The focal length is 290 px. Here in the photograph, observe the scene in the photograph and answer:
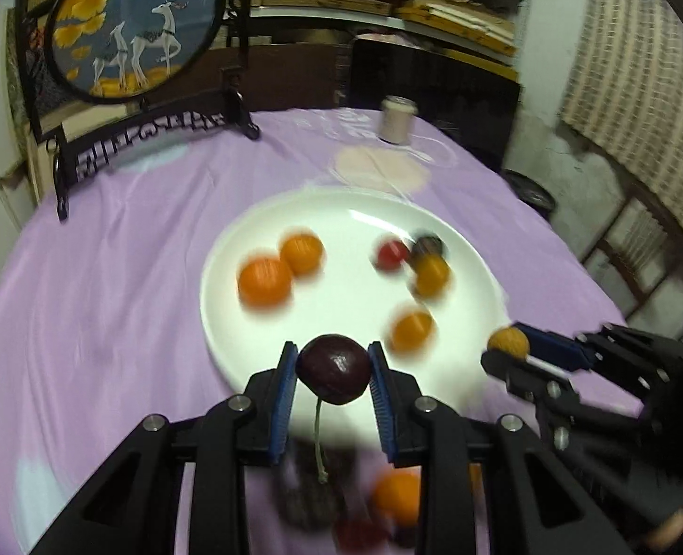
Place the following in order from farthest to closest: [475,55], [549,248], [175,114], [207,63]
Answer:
[475,55], [207,63], [175,114], [549,248]

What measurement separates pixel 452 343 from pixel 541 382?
12.4 cm

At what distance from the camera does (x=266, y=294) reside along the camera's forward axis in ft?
0.707

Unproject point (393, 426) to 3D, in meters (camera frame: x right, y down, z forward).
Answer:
(0.014, 0.039, 0.068)

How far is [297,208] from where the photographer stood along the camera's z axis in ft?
0.971

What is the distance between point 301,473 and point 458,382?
131mm

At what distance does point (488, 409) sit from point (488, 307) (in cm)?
9.2

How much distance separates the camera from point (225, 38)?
0.785m

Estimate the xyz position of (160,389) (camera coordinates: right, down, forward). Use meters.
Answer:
(-0.135, 0.084, 0.174)

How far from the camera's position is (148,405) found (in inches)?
6.41

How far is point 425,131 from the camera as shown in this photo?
1.945 ft

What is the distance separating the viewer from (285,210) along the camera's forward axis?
0.948 ft

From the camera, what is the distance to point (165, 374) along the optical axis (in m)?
0.182

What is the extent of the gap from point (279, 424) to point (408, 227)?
0.273 meters

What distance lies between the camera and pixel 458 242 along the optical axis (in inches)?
11.20

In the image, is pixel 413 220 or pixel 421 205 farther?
pixel 421 205

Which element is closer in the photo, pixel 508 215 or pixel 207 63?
pixel 508 215

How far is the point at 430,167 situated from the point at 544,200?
3.741ft

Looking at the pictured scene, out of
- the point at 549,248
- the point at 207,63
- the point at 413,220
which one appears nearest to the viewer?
the point at 413,220

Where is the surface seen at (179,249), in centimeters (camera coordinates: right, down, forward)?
(-16.6, -2.9, 26.5)

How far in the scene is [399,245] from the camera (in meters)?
0.264

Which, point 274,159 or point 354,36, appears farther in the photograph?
point 354,36

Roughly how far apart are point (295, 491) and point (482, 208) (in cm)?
42.2
